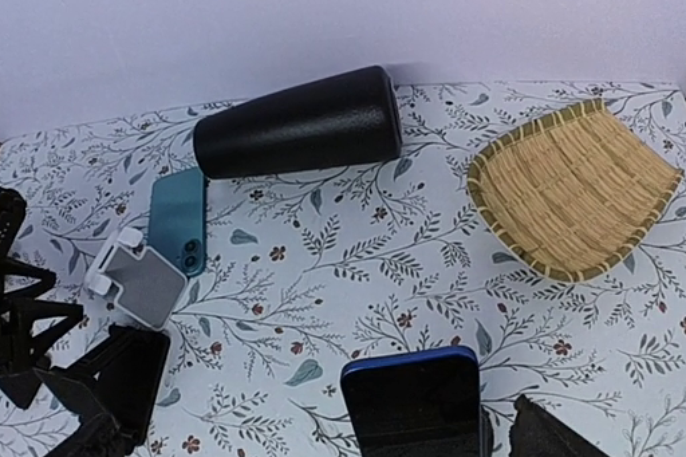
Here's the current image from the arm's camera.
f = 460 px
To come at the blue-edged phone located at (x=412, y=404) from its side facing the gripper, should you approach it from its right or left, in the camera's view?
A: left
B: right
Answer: A
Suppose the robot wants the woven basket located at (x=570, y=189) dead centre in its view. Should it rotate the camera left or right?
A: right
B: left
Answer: A
